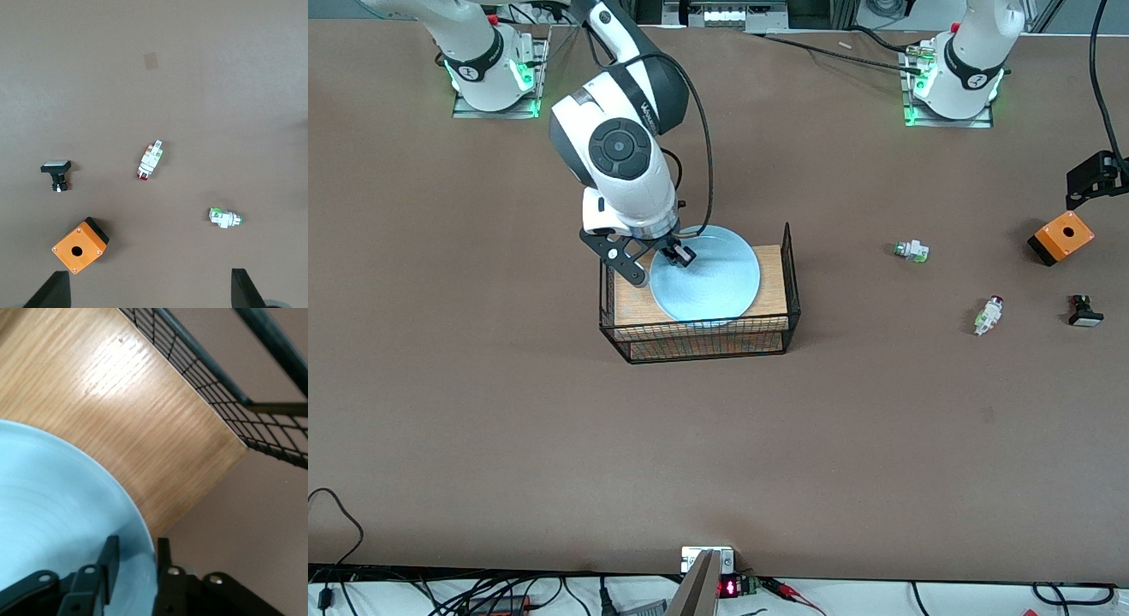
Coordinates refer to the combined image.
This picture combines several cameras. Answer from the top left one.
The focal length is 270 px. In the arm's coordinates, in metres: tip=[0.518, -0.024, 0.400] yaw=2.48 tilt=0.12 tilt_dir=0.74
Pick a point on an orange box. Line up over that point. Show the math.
Orange box: at (79, 244)
Going straight down, the gripper lands at: (168, 163)
Gap right in the image ≈ -0.173 m
Gap up in the image ≈ -0.146 m
Image right, in the arm's axes = (cos(yaw), sin(yaw)) = (cos(2.48), sin(2.48)) = (-0.789, 0.614)
Image up, in the arm's axes = (-sin(yaw), cos(yaw)) = (-0.614, -0.789)
Move = gap right × image right + gap up × image up = -0.173 × (-0.789, 0.614) + (-0.146) × (-0.614, -0.789) = (0.226, 0.009) m
Target = tip + move = (0.518, -0.024) + (0.226, 0.009) = (0.744, -0.015) m
Length of the move = √(0.226² + 0.009²) = 0.226 m
Lined up already (within 0.02 m)? 0.226 ≥ 0.02, so no
